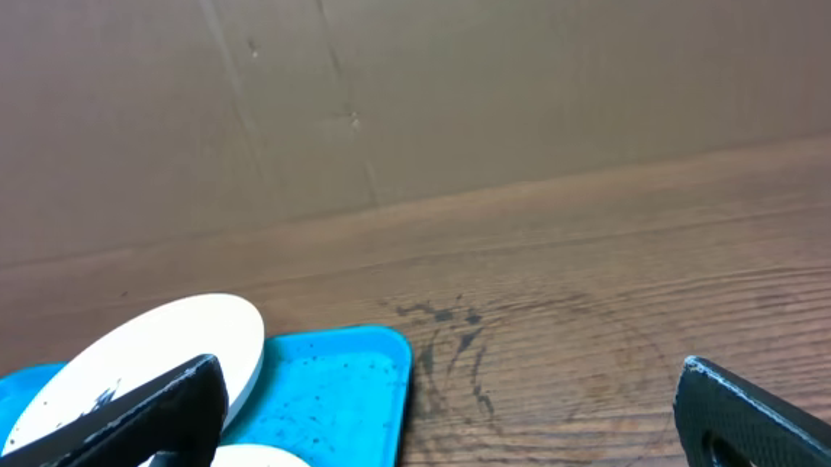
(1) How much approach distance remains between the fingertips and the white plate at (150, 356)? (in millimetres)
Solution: Approximately 244 mm.
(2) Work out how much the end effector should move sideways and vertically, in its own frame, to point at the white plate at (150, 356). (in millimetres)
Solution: The gripper should go 263 mm left and 216 mm down.
